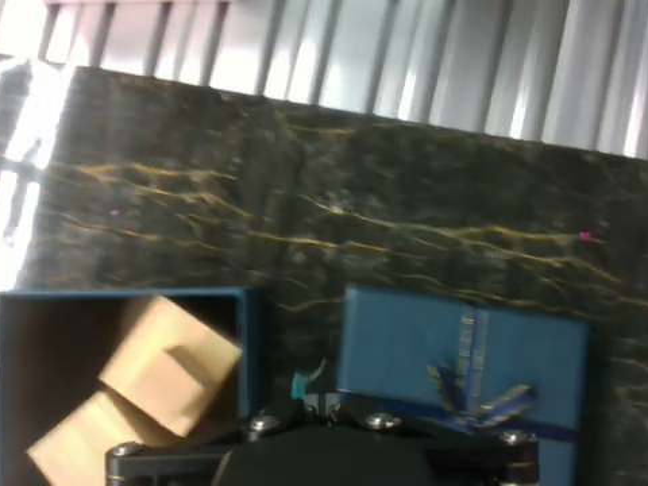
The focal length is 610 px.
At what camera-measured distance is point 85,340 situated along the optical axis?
418 millimetres

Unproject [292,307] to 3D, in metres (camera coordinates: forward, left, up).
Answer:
(0.418, 0.022, -0.044)

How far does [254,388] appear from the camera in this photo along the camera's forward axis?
38.8cm

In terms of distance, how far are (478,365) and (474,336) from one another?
0.69 inches

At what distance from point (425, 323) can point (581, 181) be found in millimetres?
151

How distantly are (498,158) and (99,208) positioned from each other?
28.0cm

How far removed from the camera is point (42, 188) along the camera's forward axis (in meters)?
0.429

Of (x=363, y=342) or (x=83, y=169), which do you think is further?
(x=83, y=169)

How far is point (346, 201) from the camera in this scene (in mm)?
422

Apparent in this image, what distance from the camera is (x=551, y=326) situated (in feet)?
1.248

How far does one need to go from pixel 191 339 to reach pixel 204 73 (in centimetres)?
19.1

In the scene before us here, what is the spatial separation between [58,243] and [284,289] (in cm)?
15.9

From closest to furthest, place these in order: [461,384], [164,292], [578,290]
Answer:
[164,292] < [461,384] < [578,290]

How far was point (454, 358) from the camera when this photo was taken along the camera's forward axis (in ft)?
1.247

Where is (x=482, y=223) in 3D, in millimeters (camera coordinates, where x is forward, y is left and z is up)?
(418, -109, 13)

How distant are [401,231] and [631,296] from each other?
161 mm

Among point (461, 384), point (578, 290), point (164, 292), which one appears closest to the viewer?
point (164, 292)

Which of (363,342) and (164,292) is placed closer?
(164,292)

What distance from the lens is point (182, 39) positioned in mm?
435

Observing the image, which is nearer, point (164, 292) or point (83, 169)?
point (164, 292)

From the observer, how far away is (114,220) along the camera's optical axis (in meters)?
0.426

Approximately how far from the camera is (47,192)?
16.90 inches

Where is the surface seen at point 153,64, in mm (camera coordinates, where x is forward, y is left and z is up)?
(434, 121, 127)
